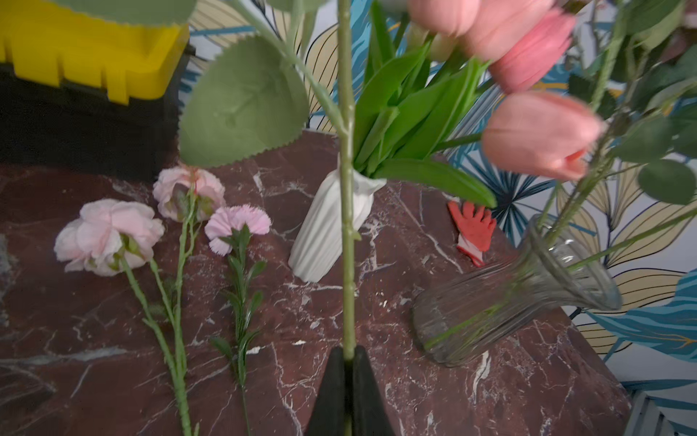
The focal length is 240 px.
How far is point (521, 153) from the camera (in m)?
0.11
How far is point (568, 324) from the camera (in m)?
0.56
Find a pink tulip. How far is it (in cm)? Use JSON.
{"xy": [543, 129], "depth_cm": 10.6}
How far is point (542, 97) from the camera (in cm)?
11.0
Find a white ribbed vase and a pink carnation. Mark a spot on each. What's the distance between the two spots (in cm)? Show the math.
White ribbed vase: pixel (316, 251), depth ~ 29.0 cm
Pink carnation: pixel (228, 218), depth ~ 29.1 cm
Gap in the image plane ~ 11.0 cm
Depth gap = 29.1 - 29.0 = 0.1 cm
Straight-line distance = sqrt(gap in the image plane**2 + depth gap**2) = sqrt(11.0**2 + 0.1**2) = 11.0 cm
